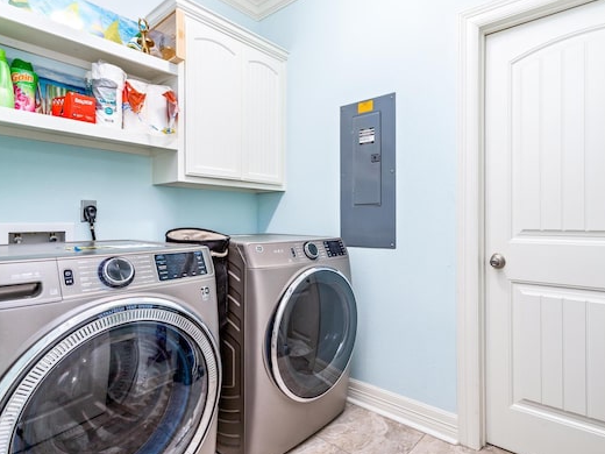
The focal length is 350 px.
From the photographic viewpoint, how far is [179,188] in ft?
6.85

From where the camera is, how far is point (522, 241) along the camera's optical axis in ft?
4.87

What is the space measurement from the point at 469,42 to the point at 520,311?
4.01ft

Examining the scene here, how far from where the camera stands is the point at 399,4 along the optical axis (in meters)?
1.76

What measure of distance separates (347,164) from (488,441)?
1.53 metres

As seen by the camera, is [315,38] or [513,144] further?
[315,38]

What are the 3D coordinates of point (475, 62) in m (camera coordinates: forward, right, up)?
(1.52, 0.78, 0.74)

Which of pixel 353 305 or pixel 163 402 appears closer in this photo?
pixel 163 402

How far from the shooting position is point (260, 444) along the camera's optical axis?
4.66ft

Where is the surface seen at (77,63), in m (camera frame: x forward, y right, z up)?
(1.69, -1.03, 0.76)

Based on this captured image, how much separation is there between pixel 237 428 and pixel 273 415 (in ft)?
0.49

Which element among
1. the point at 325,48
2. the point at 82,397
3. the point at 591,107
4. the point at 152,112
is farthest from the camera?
the point at 325,48

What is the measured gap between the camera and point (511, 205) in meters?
1.52

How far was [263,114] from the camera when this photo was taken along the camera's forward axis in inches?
85.1

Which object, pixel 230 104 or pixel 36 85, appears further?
pixel 230 104

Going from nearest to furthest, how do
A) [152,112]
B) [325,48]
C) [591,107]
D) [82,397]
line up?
[82,397] → [591,107] → [152,112] → [325,48]

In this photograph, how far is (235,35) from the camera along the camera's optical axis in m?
1.97

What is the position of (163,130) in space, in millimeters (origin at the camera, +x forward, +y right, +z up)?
(1734, -664, 463)

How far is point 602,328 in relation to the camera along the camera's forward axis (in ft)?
4.28

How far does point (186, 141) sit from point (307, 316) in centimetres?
104

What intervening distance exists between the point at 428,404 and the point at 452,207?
96 cm

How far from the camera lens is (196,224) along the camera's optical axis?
217 cm

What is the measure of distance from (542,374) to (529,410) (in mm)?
177
